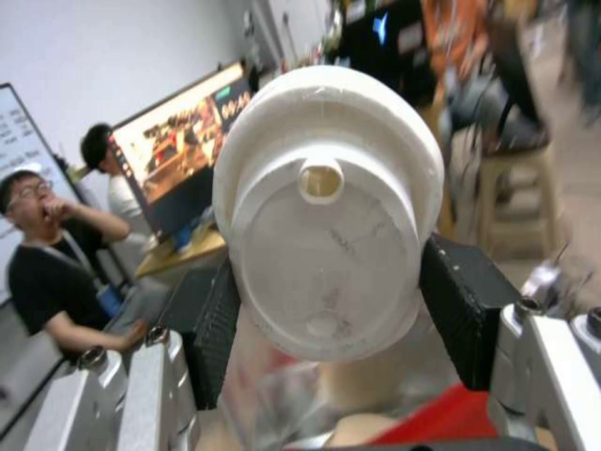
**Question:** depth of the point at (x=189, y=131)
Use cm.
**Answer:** That's 128 cm.

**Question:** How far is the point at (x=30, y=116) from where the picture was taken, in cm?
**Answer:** I'd estimate 202 cm.

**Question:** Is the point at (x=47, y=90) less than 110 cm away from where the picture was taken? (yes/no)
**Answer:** no

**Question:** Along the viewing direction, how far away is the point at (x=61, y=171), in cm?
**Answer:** I'd say 216 cm.

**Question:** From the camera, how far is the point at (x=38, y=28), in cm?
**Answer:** The depth is 217 cm.

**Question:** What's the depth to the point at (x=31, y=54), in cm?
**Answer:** Roughly 212 cm.

